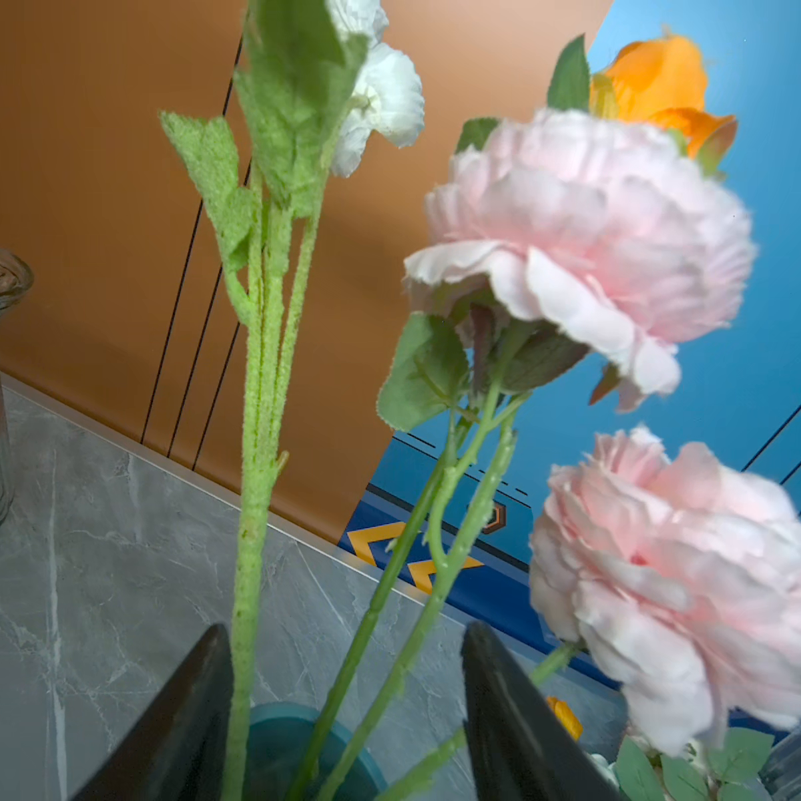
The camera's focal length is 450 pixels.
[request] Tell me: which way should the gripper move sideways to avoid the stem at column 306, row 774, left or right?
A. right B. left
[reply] A
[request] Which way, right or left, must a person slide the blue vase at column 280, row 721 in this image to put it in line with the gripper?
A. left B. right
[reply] B
